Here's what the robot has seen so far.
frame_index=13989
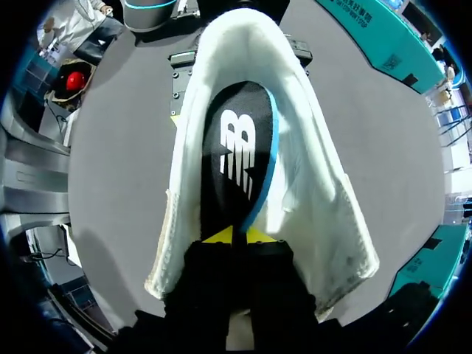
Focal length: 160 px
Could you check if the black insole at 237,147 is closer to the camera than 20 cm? Yes
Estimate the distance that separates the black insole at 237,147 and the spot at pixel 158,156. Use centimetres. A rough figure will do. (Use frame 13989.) 10
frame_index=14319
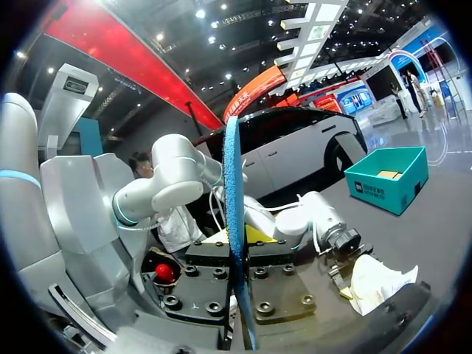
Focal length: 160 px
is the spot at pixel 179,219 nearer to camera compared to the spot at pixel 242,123 Yes
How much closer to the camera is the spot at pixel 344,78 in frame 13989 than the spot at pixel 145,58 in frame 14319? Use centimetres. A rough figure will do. 332
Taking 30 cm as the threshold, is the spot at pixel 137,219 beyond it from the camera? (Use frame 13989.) No
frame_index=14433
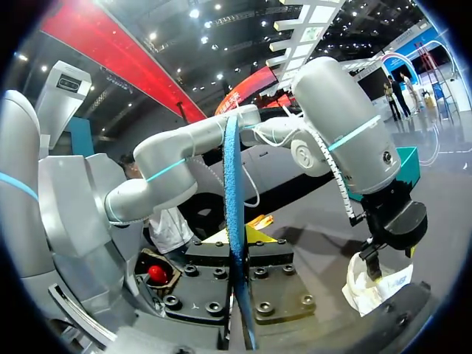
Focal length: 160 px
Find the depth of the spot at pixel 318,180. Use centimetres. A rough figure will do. 260
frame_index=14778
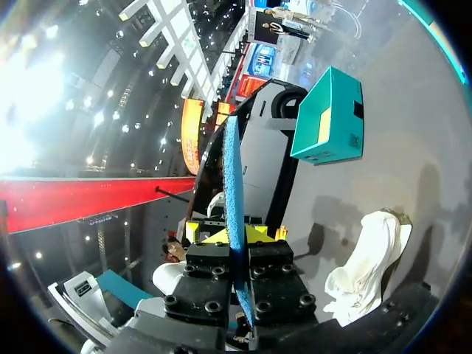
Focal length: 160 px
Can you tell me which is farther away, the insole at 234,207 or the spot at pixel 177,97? spot at pixel 177,97
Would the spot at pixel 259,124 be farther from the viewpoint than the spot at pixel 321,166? Yes
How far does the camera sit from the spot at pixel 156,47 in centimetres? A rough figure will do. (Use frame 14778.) 434
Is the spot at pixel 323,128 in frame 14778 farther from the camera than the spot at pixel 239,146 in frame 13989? Yes
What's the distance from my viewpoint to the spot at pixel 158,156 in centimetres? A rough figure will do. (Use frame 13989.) 16
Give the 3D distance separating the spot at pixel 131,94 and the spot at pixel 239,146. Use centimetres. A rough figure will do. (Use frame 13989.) 20
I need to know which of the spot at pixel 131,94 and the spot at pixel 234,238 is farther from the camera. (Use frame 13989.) spot at pixel 131,94
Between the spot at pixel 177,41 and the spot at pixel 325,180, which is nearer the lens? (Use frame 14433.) spot at pixel 325,180
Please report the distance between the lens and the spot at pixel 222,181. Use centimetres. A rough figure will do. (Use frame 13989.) 11
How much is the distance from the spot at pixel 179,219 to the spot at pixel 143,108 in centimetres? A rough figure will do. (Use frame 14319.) 652
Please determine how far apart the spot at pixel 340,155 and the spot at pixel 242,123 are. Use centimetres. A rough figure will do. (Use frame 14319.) 190
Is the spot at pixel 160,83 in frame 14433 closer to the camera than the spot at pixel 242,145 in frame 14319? No
